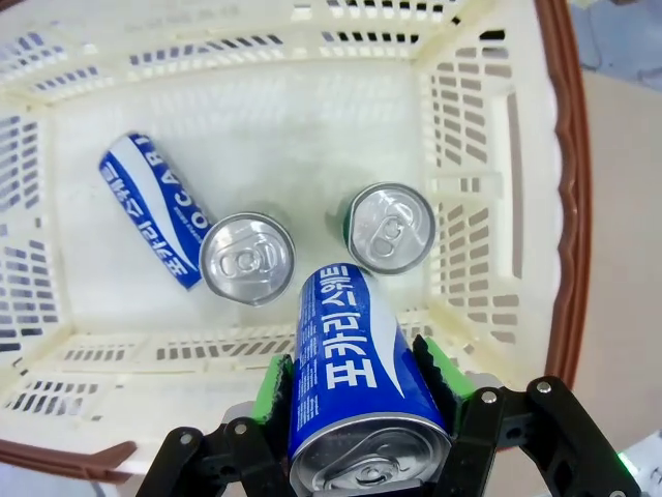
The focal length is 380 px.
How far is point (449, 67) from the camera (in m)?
0.247
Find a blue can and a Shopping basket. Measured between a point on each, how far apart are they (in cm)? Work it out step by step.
Blue can: at (356, 398), depth ≈ 10.1 cm
Shopping basket: at (497, 196), depth ≈ 20.9 cm
Difference in the image plane ≈ 11.9 cm
Depth difference = 20.9 - 10.1 = 10.8 cm
Straight-line distance = √(difference in the image plane² + depth difference²) = √(11.9² + 10.8²) = 16.1 cm
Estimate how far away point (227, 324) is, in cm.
33.4
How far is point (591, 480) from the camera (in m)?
0.060
